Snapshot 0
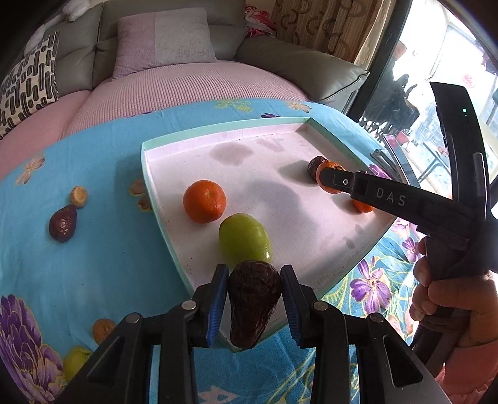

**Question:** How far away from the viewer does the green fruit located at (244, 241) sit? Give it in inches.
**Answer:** Somewhere near 5.4 in.

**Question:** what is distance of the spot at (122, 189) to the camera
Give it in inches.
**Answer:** It's roughly 7.2 in from the lens.

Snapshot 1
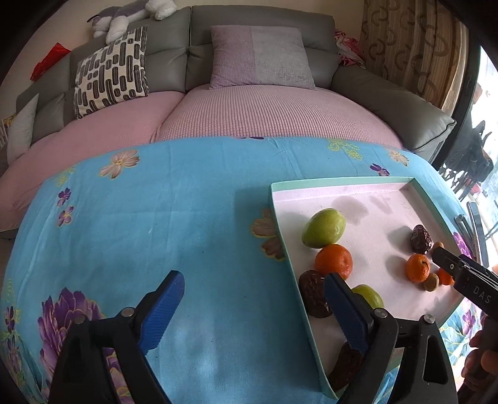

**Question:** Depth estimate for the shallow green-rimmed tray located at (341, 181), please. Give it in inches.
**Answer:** Roughly 9.3 in.

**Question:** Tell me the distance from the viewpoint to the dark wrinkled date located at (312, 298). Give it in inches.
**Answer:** 5.6 in.

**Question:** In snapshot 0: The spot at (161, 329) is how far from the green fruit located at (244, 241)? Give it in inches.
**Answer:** That's roughly 3.4 in.

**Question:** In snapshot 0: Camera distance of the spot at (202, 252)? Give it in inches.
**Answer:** Estimated at 6.3 in.

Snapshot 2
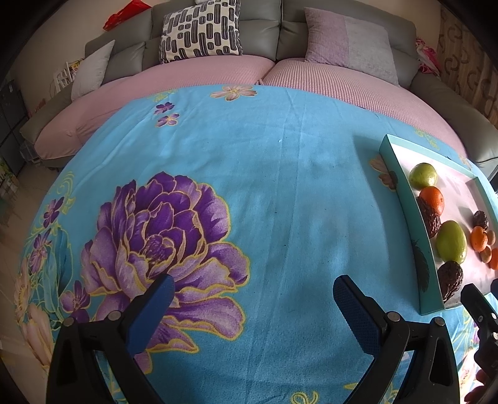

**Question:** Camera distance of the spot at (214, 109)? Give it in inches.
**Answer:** Around 10.6 in.

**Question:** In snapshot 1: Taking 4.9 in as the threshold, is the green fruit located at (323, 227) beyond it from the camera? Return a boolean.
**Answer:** True

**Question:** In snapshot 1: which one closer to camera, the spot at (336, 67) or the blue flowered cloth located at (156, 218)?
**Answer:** Pretty sure it's the blue flowered cloth located at (156, 218).

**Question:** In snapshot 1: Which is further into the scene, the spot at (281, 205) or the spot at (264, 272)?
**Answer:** I'd go with the spot at (281, 205).

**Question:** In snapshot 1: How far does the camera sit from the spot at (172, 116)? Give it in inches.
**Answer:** Around 16.9 in.

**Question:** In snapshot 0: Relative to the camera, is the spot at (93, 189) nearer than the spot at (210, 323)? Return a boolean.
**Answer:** False

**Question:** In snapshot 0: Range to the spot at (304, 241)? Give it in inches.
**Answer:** Roughly 7.4 in.

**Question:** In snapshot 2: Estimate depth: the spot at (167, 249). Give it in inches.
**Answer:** Maybe 5.8 in.

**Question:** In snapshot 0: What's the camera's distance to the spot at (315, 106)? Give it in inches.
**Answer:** Close to 17.3 in.

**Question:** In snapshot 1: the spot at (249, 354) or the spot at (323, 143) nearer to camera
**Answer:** The spot at (249, 354), I think.

